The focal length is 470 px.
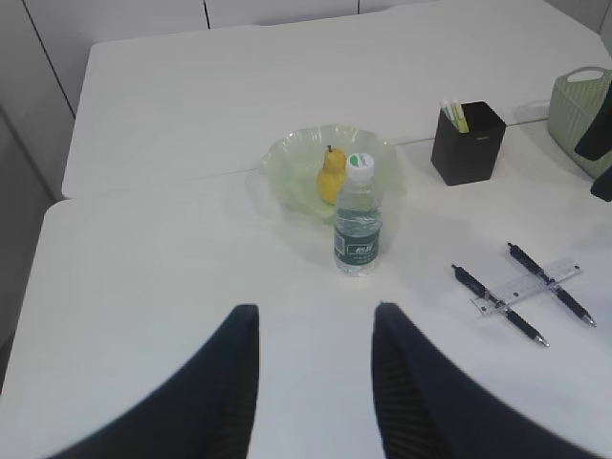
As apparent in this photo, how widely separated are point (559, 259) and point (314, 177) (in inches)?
14.84

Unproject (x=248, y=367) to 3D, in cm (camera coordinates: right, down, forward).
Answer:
(-1.2, 3.3, 10.1)

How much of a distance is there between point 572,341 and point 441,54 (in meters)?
0.74

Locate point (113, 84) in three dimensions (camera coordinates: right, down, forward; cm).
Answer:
(-42.1, -28.2, 103.2)

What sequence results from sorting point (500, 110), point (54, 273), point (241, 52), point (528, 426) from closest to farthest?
1. point (528, 426)
2. point (54, 273)
3. point (500, 110)
4. point (241, 52)

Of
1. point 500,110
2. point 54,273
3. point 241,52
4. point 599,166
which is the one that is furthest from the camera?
point 241,52

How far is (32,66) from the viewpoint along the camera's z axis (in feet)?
3.91

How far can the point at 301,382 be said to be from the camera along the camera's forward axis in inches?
20.68

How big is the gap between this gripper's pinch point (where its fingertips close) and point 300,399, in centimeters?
42.5

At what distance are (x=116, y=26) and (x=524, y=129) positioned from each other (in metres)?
0.97

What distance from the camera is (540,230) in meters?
0.68

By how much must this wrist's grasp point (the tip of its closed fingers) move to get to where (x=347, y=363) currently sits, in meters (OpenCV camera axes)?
(0.045, 0.139, 0.418)

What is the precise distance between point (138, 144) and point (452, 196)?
22.15 inches

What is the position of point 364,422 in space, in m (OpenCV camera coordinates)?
(0.060, 0.216, 0.491)

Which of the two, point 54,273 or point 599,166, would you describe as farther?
point 599,166

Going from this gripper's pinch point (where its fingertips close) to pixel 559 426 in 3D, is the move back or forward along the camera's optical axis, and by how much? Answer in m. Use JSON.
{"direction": "forward", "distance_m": 0.361}

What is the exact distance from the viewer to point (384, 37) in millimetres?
1152

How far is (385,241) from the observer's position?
2.208 ft

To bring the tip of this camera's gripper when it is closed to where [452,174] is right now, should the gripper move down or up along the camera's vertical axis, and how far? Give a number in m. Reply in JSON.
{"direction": "up", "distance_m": 0.094}

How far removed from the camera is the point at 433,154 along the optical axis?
78.8cm

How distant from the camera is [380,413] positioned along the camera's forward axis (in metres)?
0.11

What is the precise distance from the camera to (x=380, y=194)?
2.327 ft

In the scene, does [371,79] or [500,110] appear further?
[371,79]

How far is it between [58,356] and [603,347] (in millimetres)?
633

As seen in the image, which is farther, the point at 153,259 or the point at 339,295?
the point at 153,259

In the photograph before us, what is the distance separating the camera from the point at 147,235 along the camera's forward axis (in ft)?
2.30

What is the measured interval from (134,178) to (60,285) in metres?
0.23
